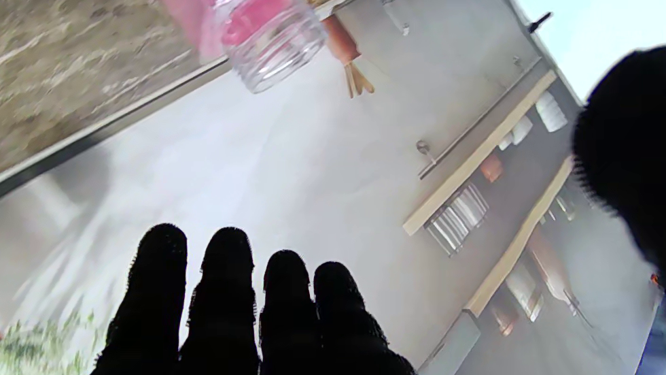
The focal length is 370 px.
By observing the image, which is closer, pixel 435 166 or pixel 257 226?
pixel 257 226

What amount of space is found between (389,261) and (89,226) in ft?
1.645

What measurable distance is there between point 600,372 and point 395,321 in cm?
56.4

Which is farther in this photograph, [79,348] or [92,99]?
[79,348]

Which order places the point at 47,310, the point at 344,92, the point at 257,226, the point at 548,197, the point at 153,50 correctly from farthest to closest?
the point at 548,197
the point at 344,92
the point at 257,226
the point at 47,310
the point at 153,50

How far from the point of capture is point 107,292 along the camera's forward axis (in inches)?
19.84

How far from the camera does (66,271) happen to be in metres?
0.483

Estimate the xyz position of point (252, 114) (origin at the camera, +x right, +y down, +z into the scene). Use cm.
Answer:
(-14.7, -13.2, 66.4)

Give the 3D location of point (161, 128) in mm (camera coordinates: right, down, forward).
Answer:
(-279, -96, 581)

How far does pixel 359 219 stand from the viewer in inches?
27.84

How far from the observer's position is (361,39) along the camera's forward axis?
805 millimetres

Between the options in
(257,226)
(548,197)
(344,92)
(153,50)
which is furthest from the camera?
(548,197)

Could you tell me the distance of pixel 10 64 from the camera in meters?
0.248

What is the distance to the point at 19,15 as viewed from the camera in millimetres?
215

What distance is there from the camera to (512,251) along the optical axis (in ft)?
2.721

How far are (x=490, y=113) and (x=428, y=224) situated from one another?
0.360 metres

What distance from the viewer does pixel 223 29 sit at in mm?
156

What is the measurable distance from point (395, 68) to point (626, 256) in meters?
0.800

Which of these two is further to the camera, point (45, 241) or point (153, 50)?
point (45, 241)

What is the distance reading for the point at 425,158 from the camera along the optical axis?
0.804 meters

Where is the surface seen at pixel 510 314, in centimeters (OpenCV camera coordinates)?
(36.0, 25.8, 78.8)

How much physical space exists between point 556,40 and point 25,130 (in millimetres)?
1205

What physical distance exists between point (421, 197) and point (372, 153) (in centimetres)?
13.5
